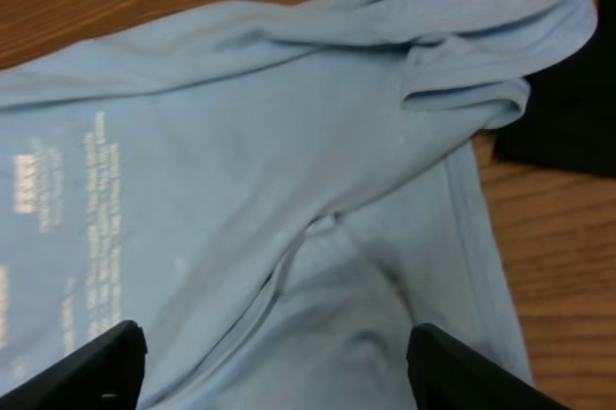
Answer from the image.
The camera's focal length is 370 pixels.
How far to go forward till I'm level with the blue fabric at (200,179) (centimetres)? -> 14 centimetres.
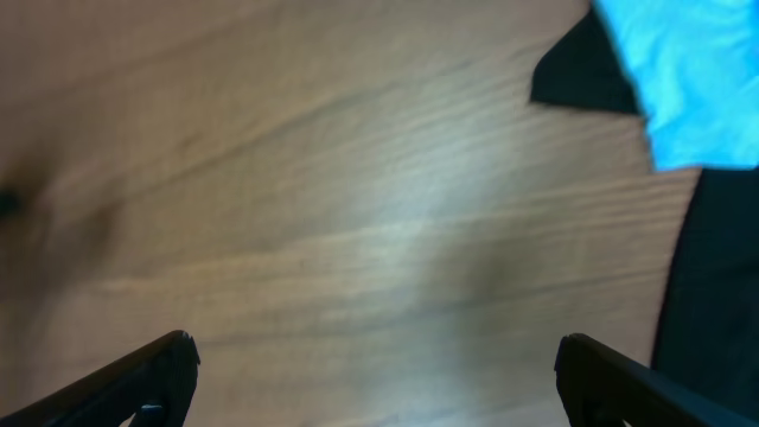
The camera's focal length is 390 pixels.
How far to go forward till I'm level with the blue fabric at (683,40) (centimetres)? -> 22 centimetres.
